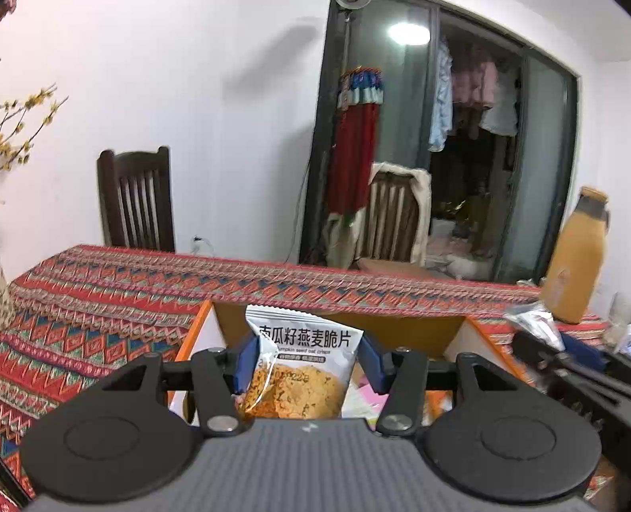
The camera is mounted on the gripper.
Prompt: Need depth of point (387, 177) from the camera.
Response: Approximately 1548 millimeters.

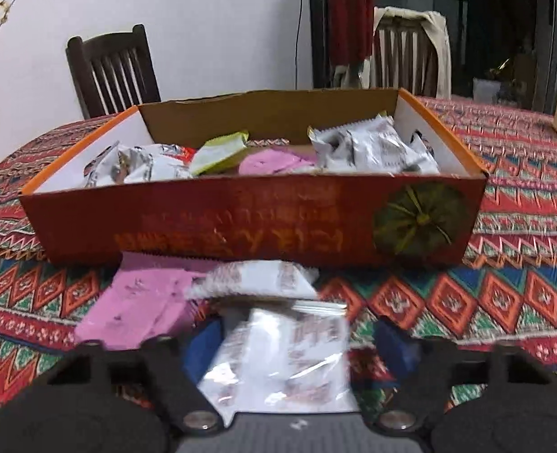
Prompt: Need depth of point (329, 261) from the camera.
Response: Approximately 210 millimeters.

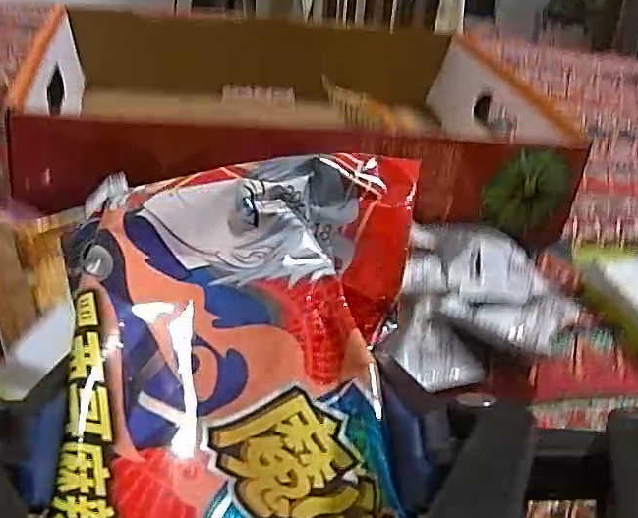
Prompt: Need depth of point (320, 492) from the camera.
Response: Approximately 128 millimeters.

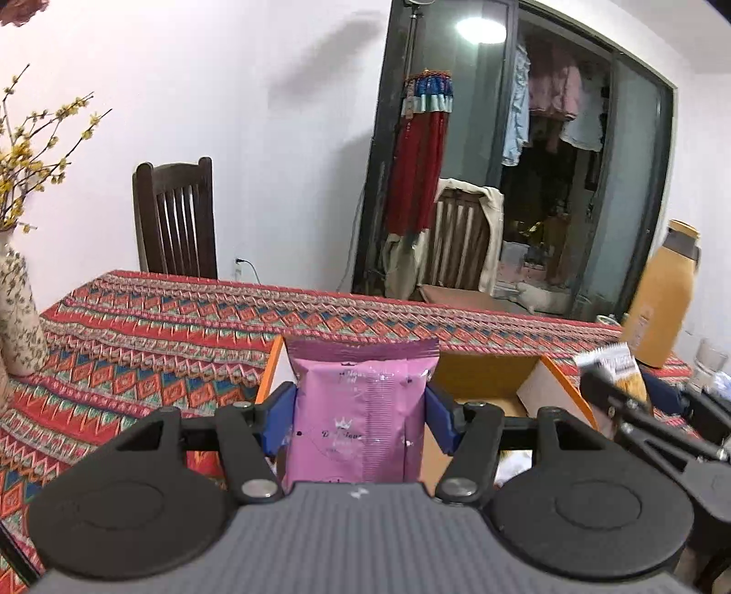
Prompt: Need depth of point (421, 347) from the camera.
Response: Approximately 162 millimeters.

